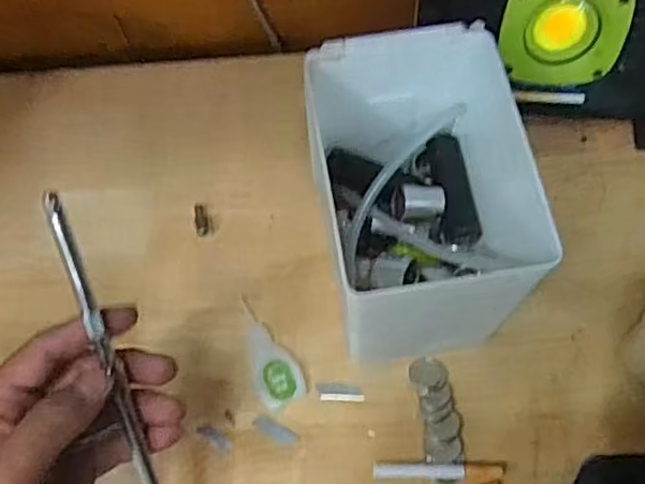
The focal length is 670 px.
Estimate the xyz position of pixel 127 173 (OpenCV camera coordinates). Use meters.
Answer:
(-0.155, -0.055, 0.534)

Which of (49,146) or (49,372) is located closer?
(49,372)

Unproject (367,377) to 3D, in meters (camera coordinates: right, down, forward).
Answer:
(0.031, 0.094, 0.464)

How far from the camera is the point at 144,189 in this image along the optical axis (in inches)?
20.83

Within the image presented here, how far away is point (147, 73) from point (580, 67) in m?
0.346

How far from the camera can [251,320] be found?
48.4cm

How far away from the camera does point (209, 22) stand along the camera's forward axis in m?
0.616

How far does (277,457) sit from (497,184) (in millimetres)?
229

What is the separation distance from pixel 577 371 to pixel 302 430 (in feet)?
0.644

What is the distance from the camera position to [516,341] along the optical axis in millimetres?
482

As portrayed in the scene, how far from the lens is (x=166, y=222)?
1.694 ft

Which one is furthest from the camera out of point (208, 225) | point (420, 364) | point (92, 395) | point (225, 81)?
point (225, 81)

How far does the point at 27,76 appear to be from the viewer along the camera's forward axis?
58.6 cm

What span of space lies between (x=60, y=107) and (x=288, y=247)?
0.232 m

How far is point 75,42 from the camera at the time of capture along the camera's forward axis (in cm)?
62.2

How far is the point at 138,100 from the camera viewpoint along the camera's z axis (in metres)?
0.563

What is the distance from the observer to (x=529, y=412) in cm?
45.6

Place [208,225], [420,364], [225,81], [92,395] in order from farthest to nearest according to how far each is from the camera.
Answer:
[225,81] > [208,225] > [420,364] > [92,395]

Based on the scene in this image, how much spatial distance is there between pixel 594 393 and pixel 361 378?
15.9 cm

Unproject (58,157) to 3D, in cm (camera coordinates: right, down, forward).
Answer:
(-21.2, -6.8, 54.0)

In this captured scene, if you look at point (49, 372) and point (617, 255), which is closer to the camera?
point (49, 372)
